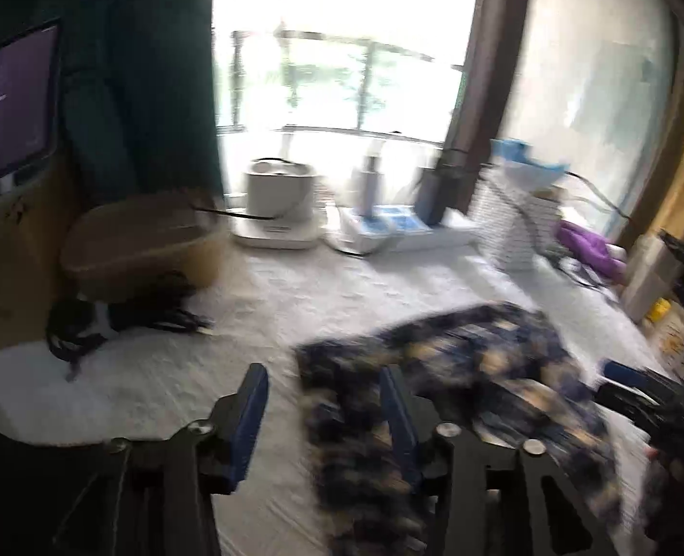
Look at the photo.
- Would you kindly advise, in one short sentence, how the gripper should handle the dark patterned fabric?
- Pinch it gently by an edge and move it slowly so that it doesn't bunch up or snag.
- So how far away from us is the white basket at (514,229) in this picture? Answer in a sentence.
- Measured from the camera, the white basket at (514,229) is 0.327 m away.
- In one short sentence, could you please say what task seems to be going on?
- A robot seems to be handling or folding a piece of dark patterned fabric on a table.
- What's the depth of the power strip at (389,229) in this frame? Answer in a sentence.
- From the lens, the power strip at (389,229) is about 0.344 m away.
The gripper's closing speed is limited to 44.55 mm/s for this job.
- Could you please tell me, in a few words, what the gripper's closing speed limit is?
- 44.55 mm/s
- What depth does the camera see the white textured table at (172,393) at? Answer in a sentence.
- The camera sees the white textured table at (172,393) at a depth of 0.174 m.
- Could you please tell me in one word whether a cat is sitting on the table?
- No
